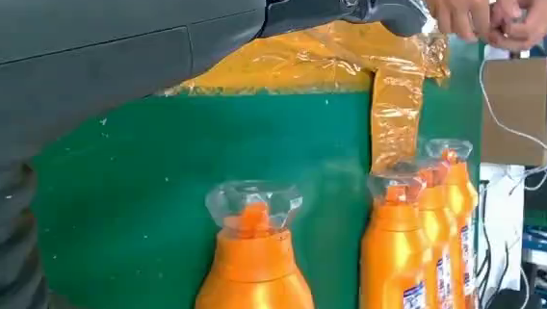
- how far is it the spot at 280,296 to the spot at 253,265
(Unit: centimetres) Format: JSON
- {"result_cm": 3.0}
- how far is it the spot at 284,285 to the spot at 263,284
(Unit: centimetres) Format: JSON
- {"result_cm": 1.7}
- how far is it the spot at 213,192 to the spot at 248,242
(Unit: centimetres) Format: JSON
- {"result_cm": 4.7}
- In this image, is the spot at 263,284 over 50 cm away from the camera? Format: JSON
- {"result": false}
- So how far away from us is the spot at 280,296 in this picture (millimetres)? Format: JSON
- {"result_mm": 295}
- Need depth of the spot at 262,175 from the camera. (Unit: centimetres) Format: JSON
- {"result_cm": 35.2}
